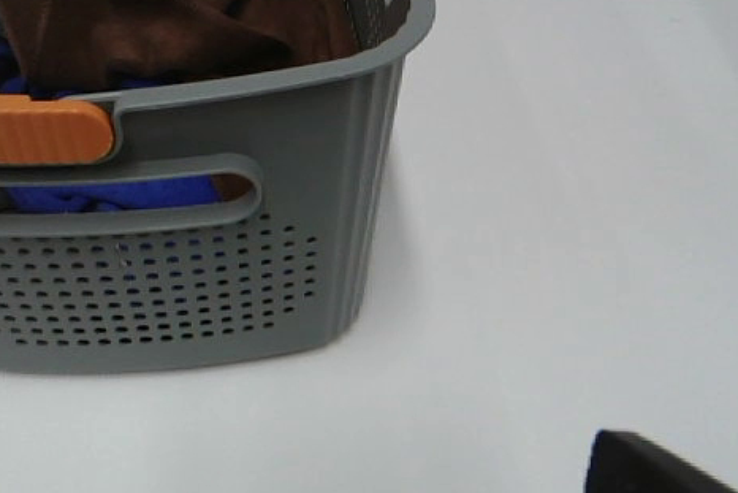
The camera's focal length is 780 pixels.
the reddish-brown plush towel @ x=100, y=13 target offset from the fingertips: Left by 87 millimetres, up by 58 millimetres, forward by 348 millimetres.
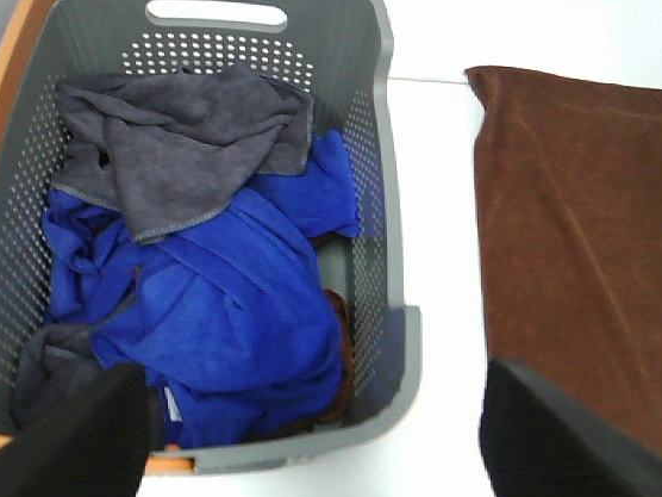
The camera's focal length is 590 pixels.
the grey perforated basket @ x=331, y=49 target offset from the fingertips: Right by 21 millimetres, up by 53 millimetres, forward by 445 millimetres.
